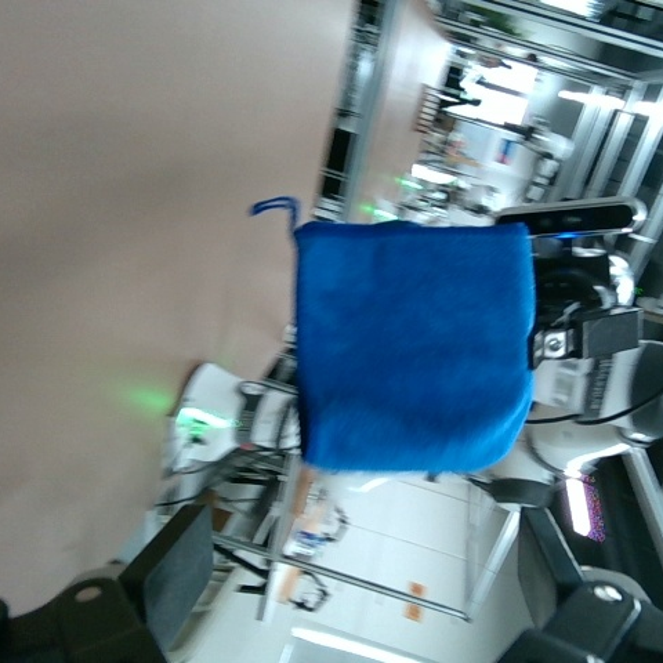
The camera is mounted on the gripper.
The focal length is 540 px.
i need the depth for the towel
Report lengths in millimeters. 204mm
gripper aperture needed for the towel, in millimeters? 89mm
